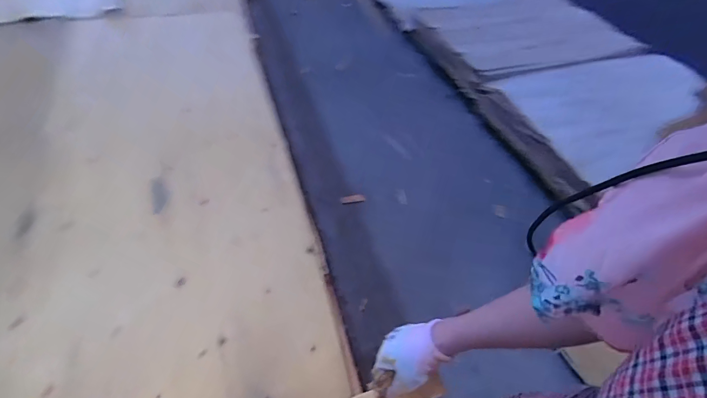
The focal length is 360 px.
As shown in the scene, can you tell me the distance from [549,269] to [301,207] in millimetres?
535

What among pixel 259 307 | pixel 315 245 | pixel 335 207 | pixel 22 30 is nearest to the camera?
pixel 259 307

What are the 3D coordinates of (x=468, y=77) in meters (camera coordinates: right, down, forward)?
(0.669, -0.704, 2.114)

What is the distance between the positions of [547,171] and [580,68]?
0.872 m

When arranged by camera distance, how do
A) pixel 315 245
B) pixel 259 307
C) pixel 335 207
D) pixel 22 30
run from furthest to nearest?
pixel 335 207 > pixel 22 30 > pixel 315 245 > pixel 259 307

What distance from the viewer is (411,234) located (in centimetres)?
217.9

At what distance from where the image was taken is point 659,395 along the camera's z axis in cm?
20.2

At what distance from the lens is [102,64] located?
4.172 feet

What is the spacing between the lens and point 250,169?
737mm

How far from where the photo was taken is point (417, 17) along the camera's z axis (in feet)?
8.699

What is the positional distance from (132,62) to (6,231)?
81.6cm

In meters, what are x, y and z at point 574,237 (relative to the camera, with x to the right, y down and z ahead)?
(0.157, 0.027, 0.259)

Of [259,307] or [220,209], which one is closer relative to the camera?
[259,307]

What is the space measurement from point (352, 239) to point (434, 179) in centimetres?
58.2

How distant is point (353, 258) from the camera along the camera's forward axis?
2.153 meters

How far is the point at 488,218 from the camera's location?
1.989 meters

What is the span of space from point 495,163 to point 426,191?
397mm

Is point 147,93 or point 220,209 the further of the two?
point 147,93

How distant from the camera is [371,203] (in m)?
2.085

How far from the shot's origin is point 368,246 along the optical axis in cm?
216.9

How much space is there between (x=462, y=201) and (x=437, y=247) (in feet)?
1.125

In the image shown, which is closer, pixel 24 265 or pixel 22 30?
pixel 24 265

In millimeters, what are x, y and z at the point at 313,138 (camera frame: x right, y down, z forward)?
(-230, -349, 2113)
